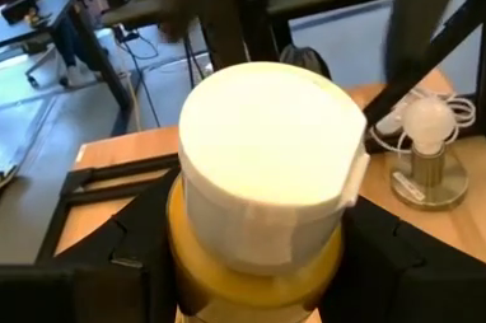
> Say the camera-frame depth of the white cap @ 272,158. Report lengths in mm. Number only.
55
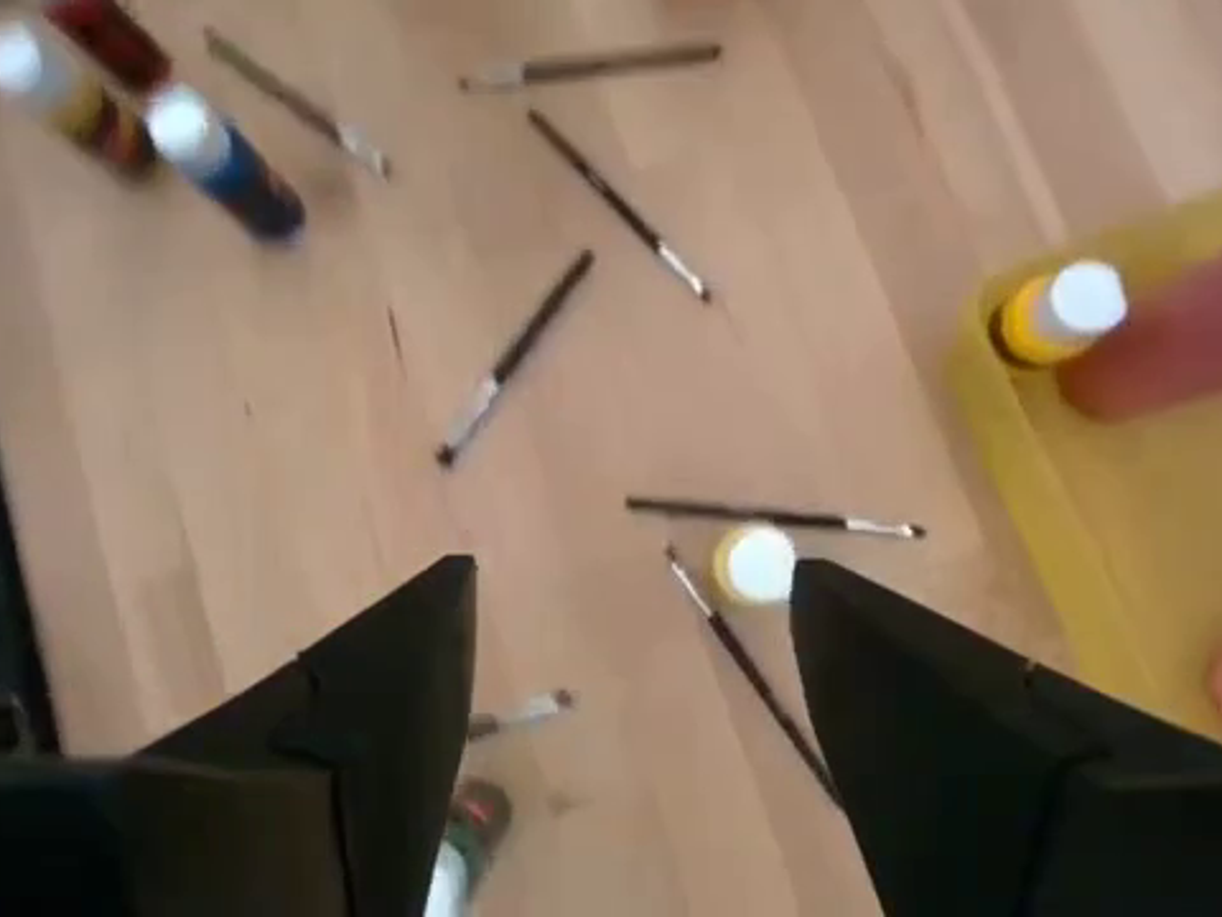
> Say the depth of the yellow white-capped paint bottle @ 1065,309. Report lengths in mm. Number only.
299
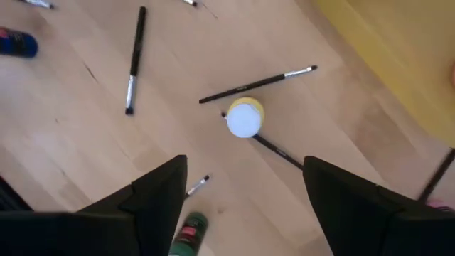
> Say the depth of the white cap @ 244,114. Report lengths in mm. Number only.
179
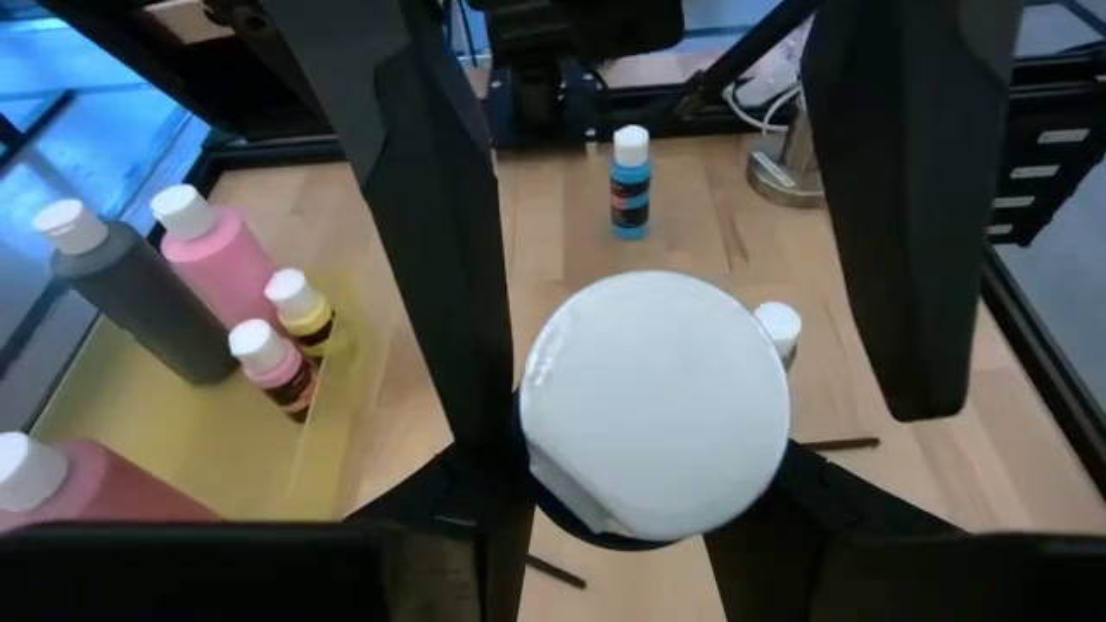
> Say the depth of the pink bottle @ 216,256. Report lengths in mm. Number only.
341
